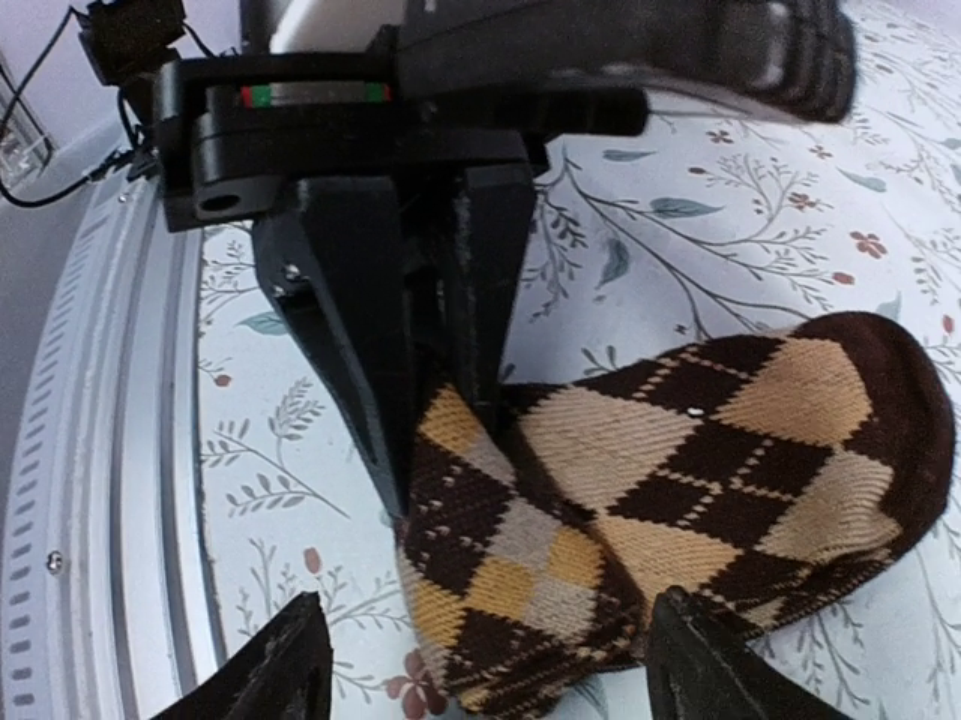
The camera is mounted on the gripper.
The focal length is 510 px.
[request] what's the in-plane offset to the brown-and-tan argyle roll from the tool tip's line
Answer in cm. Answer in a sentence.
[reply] The alignment correction needed for the brown-and-tan argyle roll in the tool frame is 6.8 cm to the right and 1.1 cm up.
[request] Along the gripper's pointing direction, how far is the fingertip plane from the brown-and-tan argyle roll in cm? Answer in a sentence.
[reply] Along where the gripper points, the separation between its tips and the brown-and-tan argyle roll is 2.9 cm.
